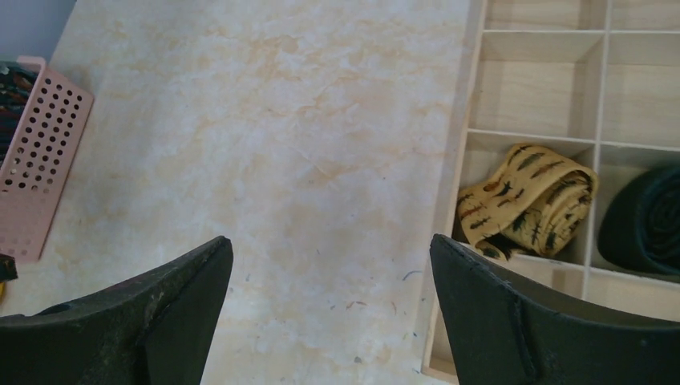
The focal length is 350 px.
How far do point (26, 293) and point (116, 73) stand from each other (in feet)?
1.17

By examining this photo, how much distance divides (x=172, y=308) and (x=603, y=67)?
0.39 meters

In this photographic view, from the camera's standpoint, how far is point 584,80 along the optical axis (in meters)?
0.35

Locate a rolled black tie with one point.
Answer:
(645, 221)

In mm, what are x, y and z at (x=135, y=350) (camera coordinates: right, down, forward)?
(-46, 35, 77)

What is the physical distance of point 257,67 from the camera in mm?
478

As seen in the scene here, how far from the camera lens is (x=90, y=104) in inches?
21.39

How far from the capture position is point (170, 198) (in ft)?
1.52

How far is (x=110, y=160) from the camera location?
20.11 inches

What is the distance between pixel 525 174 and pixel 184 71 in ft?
1.57

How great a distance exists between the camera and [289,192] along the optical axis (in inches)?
16.48

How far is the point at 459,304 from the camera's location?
0.379ft

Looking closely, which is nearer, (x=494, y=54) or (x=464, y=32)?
(x=494, y=54)

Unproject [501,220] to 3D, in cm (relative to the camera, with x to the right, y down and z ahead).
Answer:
(13.2, 2.1, 28.2)

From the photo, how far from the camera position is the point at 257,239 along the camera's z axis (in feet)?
1.36

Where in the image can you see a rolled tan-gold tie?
(525, 196)

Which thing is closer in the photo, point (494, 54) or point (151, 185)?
point (494, 54)

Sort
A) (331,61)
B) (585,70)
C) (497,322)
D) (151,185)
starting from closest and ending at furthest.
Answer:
(497,322)
(585,70)
(331,61)
(151,185)

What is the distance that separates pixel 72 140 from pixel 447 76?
0.55m
